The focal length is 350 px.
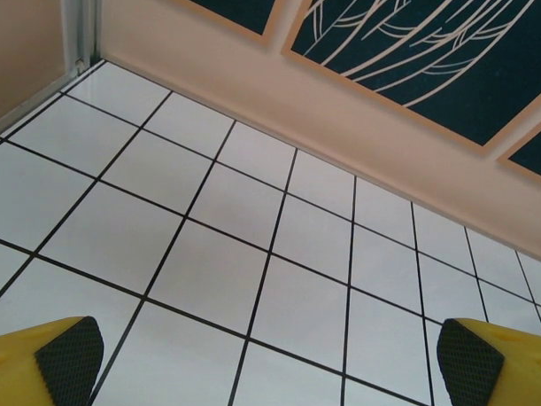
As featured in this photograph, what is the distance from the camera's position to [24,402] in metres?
0.07

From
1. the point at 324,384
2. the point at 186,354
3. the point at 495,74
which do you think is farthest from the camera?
the point at 495,74

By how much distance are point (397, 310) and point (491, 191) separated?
0.29 metres

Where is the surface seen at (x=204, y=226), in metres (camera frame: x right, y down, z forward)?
(-0.072, 0.025, 0.377)

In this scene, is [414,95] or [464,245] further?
[464,245]

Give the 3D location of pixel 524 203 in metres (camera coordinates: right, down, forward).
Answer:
(0.400, 0.001, 0.552)

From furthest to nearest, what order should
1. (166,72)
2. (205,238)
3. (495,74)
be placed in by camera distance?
(166,72)
(495,74)
(205,238)

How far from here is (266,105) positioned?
20.75 inches

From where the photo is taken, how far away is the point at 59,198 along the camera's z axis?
334 mm

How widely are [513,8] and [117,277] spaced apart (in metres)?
0.50

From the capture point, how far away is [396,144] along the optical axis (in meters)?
0.53

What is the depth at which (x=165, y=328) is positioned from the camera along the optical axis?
11.63 inches

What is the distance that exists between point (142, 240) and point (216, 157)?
157 millimetres

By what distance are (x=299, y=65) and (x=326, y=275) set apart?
281 millimetres

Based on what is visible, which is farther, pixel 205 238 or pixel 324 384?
pixel 205 238

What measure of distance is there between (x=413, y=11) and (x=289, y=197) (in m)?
0.26

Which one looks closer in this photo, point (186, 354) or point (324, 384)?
point (186, 354)

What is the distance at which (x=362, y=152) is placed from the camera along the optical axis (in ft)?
1.80

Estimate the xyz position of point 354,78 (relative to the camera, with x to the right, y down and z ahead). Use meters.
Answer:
(0.114, -0.168, 0.475)

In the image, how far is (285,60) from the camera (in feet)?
1.56

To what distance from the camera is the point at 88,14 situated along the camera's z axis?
457 millimetres

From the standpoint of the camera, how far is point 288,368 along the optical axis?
31.3 centimetres

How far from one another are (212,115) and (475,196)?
1.409 feet
